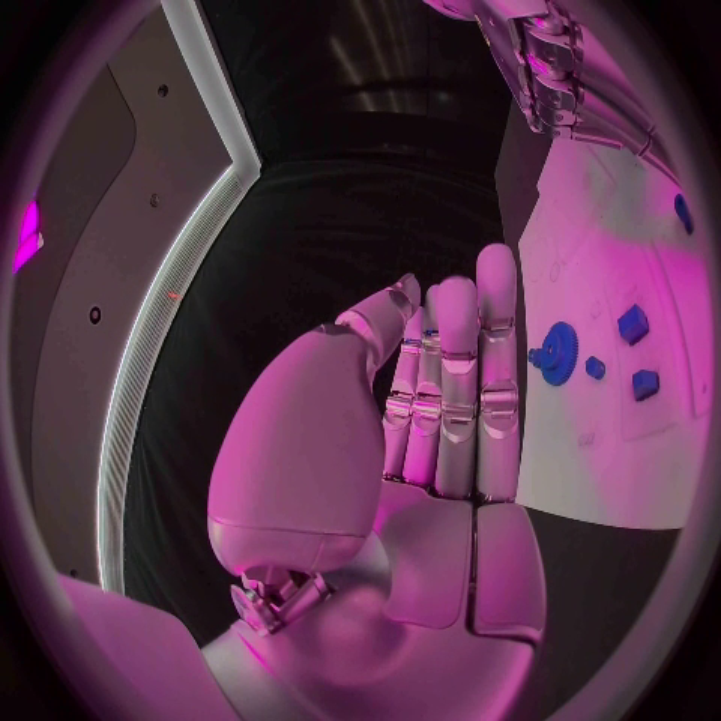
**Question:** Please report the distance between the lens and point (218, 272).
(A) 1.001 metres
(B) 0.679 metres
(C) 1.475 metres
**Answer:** A

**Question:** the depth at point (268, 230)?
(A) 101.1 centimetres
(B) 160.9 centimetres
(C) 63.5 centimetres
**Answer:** A

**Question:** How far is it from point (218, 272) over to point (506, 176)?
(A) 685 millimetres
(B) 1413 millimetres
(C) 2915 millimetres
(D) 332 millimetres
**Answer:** B

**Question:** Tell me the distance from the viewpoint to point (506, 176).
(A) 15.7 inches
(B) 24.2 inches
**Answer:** A

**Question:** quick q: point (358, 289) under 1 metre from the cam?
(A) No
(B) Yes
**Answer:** B

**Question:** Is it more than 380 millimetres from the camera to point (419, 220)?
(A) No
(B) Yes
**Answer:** B

